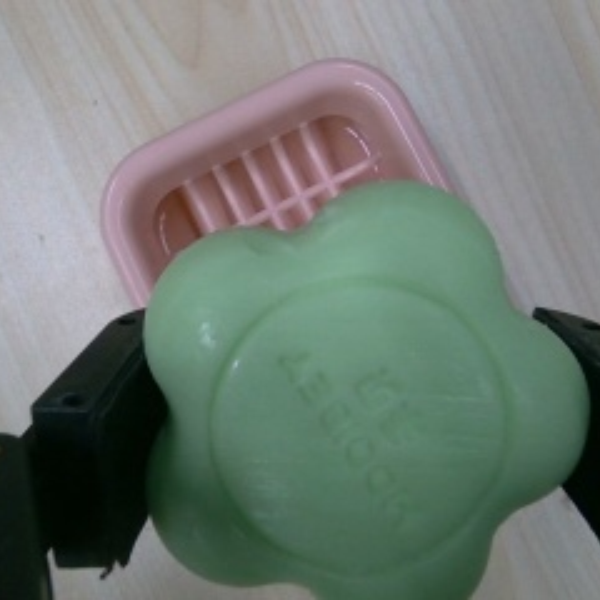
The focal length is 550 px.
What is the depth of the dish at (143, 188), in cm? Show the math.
Actual span ≈ 8.3 cm
Opposite edges: (103, 230), (414, 114)
Span in the image = √((414 − 103)² + (230 − 114)²) = 332 px
Depth = focal length × actual span / span in the image = 550 × 8.3 / 332 = 13.8 cm
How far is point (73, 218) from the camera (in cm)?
17.0
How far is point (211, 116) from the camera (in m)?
0.136
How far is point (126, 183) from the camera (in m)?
0.136
